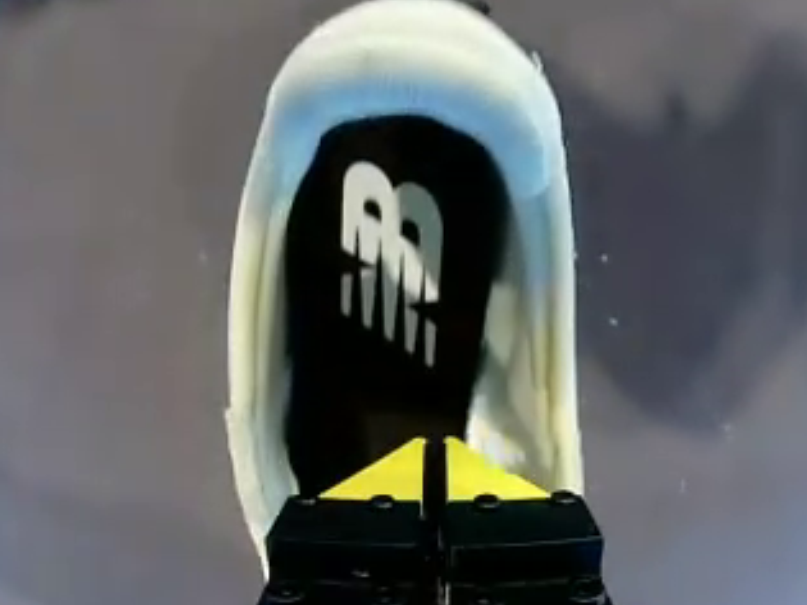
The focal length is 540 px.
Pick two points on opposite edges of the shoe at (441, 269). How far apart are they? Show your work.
Physical size ≈ 6.7 cm
Opposite edges: (231, 277), (571, 265)
Size in pixels = √((571 − 231)² + (277 − 265)²) = 340 px
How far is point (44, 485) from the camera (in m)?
0.196
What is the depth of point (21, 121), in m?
0.168
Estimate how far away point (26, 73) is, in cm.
16.5
